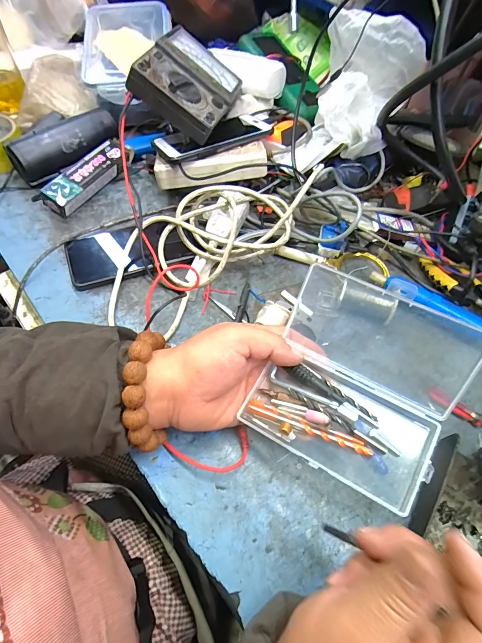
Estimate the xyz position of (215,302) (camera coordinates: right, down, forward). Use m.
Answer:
(-0.031, -0.022, 0.422)

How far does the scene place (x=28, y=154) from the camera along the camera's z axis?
1.586ft

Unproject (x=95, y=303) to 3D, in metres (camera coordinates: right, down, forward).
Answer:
(-0.168, -0.020, 0.407)

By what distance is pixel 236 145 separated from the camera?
18.75 inches

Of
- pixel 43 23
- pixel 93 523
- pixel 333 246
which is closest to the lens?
pixel 93 523

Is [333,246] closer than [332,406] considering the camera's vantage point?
No

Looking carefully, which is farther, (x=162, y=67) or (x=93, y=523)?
(x=162, y=67)

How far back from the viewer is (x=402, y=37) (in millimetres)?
399

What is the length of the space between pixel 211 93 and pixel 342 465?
47.2 cm

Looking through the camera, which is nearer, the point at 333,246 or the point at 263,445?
the point at 263,445

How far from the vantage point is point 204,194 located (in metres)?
0.438

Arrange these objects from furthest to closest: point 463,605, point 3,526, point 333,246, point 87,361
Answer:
point 333,246, point 87,361, point 3,526, point 463,605

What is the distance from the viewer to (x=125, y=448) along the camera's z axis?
287mm

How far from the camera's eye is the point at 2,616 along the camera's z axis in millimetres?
184

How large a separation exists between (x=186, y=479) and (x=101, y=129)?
0.494 m

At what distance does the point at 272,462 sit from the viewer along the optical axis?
326 millimetres

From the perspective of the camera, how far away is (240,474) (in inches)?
12.54

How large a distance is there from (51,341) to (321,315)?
0.936 feet

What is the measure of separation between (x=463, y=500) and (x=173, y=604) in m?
0.296

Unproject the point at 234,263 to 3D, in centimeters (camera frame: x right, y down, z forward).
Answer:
(-0.8, -7.3, 44.7)

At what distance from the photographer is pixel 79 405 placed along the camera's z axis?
0.272 metres

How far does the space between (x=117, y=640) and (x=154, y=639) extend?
0.278 feet

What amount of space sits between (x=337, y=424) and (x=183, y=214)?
0.292 metres
